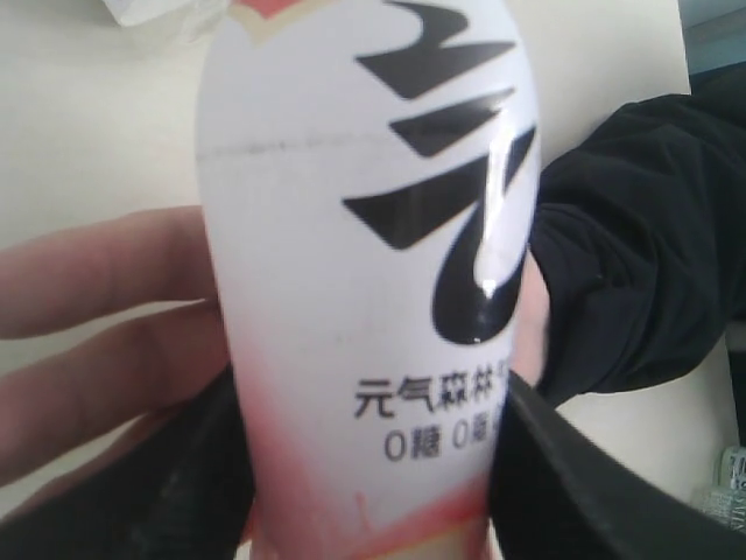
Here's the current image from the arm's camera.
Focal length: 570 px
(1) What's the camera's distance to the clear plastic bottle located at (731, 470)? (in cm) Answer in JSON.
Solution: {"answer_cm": 46.9}
